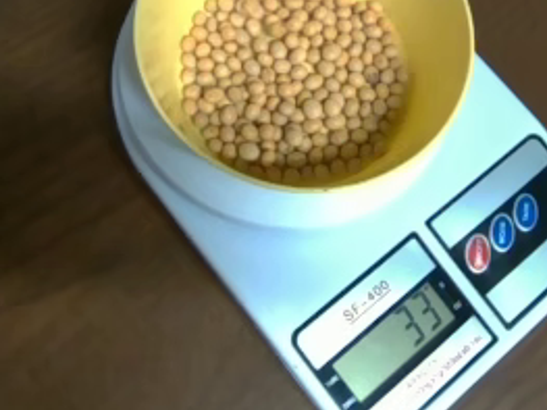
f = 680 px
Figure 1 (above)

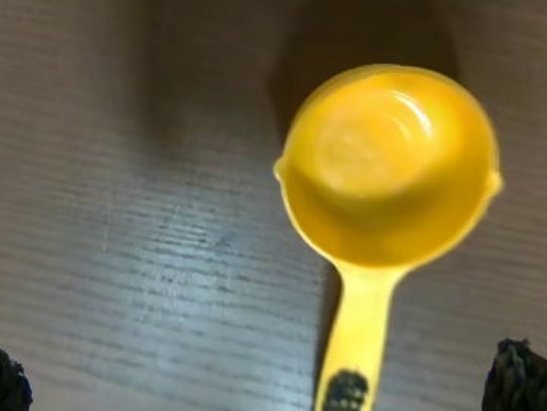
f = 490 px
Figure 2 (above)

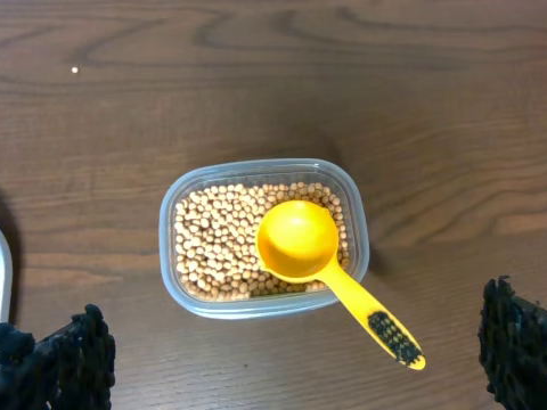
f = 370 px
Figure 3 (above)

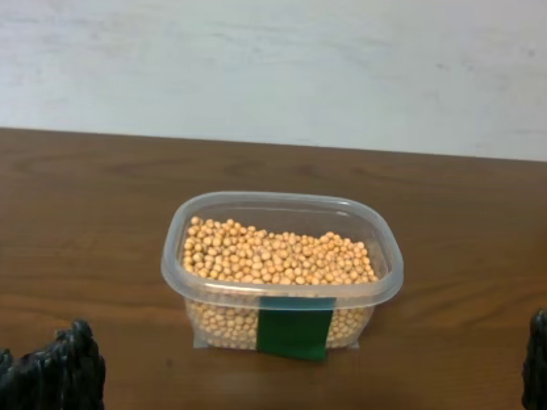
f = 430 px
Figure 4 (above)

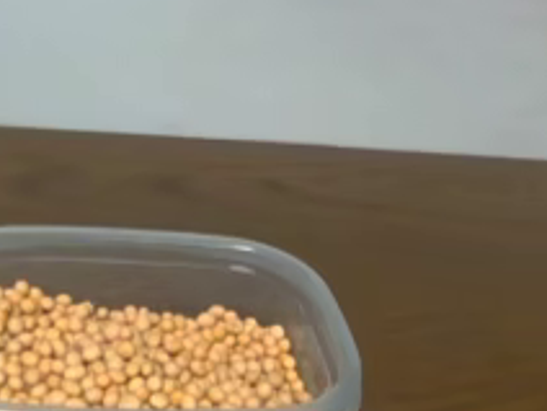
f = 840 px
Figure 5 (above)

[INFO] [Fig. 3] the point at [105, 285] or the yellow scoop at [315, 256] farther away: The point at [105, 285]
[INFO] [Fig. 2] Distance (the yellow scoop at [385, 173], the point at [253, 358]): 8.8 centimetres
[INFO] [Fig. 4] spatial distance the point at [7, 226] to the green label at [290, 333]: 29.8 centimetres
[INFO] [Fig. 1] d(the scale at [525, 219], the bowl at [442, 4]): 10.1 centimetres
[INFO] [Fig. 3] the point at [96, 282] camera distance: 34.5 centimetres
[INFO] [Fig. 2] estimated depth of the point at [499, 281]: 19.0 centimetres
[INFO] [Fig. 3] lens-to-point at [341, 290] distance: 27.1 centimetres
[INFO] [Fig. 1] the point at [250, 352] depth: 28.5 centimetres
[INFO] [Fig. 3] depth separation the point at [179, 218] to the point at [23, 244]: 5.5 centimetres
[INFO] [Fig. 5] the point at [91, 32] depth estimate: 58.0 centimetres
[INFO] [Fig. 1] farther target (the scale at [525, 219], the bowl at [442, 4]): The scale
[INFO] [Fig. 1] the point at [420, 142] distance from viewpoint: 23.7 centimetres
